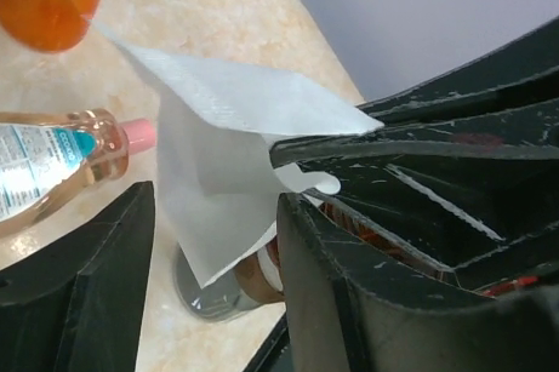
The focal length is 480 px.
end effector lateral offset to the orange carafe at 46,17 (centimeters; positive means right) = -14.2
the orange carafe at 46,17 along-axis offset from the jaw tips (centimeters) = 25.3
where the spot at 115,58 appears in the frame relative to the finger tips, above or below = above
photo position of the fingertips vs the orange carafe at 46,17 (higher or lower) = lower
